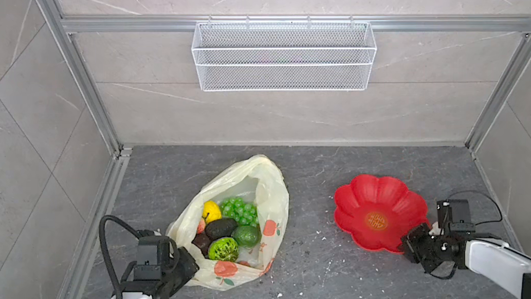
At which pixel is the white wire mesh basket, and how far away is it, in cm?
(233, 55), 91.8 cm
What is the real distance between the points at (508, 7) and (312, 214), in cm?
71.9
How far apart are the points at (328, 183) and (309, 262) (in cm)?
26.9
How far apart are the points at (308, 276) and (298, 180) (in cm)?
31.2
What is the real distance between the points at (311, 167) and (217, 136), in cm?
33.4
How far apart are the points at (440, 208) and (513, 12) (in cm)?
55.0
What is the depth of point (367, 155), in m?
1.212
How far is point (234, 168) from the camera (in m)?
0.956
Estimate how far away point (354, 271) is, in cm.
95.5
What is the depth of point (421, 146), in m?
1.240
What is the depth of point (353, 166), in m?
1.181
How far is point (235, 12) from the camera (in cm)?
92.8
